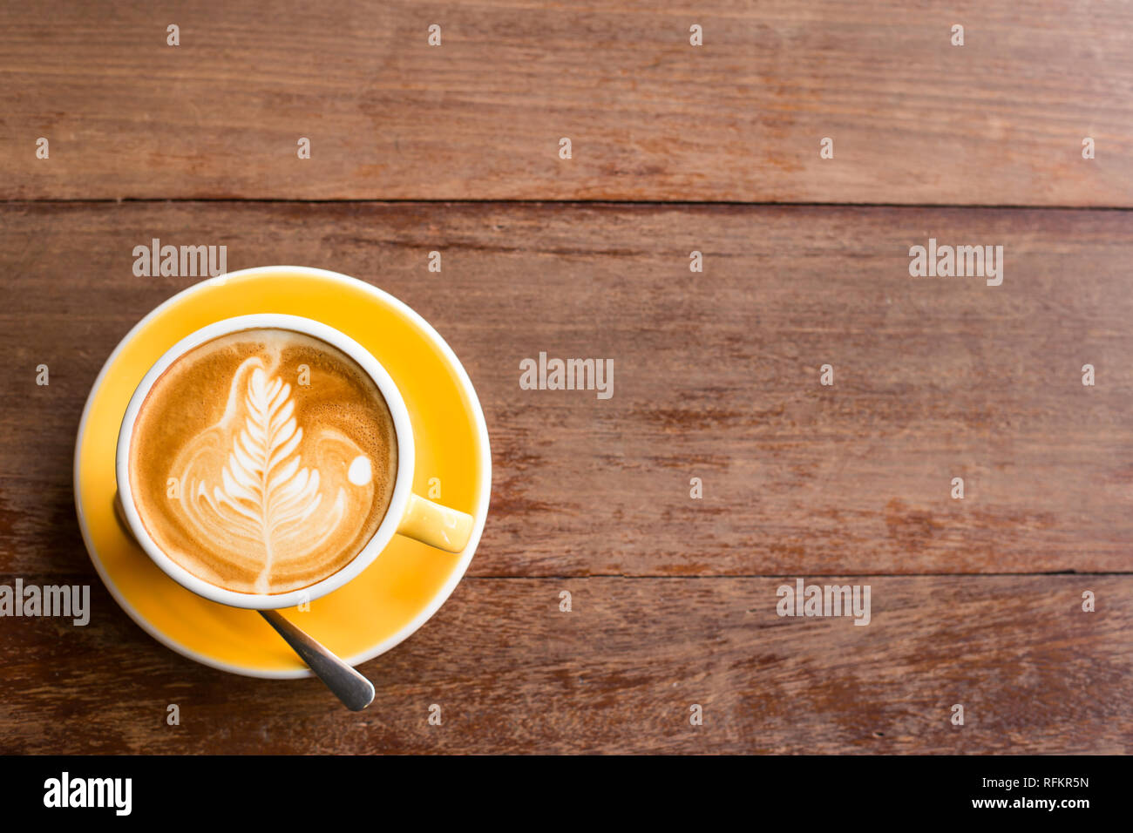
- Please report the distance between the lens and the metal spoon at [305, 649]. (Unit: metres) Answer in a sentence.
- From where the picture was taken, the metal spoon at [305, 649] is about 0.370 m away.
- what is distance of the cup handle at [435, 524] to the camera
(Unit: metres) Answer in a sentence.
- From where the picture was taken, the cup handle at [435, 524] is about 0.351 m away.
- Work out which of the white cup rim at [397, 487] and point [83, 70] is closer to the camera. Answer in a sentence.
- Of the white cup rim at [397, 487] and point [83, 70], nearest the camera position is the white cup rim at [397, 487].
